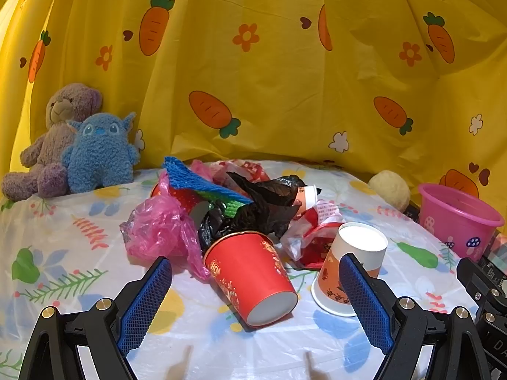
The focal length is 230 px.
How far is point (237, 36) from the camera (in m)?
0.49
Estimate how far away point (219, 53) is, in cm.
50.3
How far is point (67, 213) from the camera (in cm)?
31.7
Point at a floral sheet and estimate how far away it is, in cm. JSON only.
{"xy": [290, 379], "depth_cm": 13.6}
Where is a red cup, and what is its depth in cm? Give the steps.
Location: (245, 265)
Edge pixels: (225, 295), (279, 259)
Span in the image = sqrt((279 - 225)^2 + (295 - 259)^2) = 65 px
Actual span: about 6.0 cm
Distance from the camera = focal length * actual span / span in the image = 230 * 6.0 / 65 = 21.2 cm
